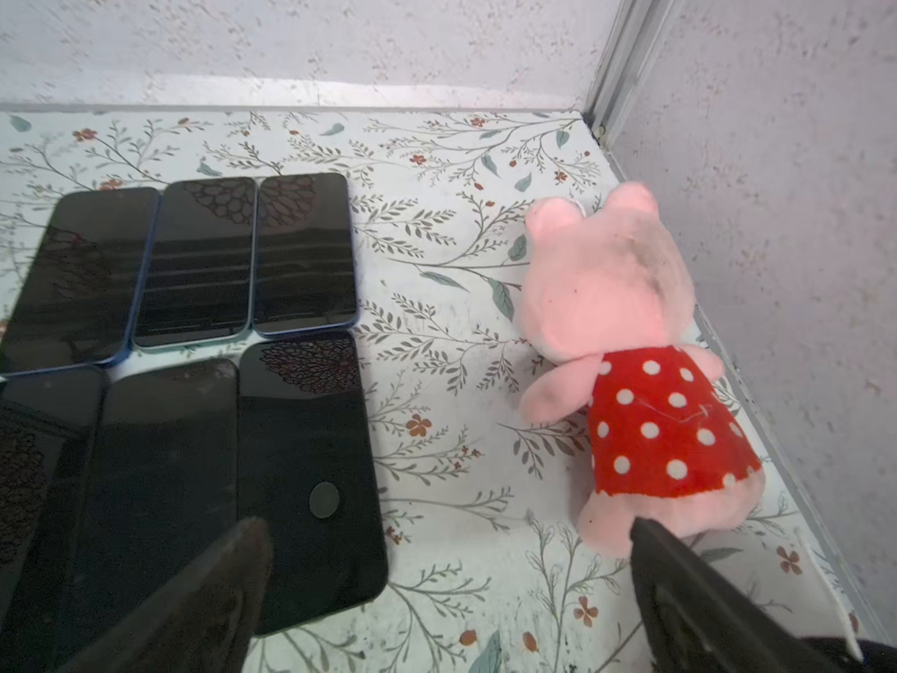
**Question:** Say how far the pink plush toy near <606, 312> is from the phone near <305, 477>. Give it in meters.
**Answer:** 0.187 meters

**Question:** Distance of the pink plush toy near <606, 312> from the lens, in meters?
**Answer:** 0.206 meters

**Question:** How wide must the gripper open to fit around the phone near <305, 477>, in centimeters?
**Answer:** 7.4 centimeters

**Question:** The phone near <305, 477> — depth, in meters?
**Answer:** 0.212 meters

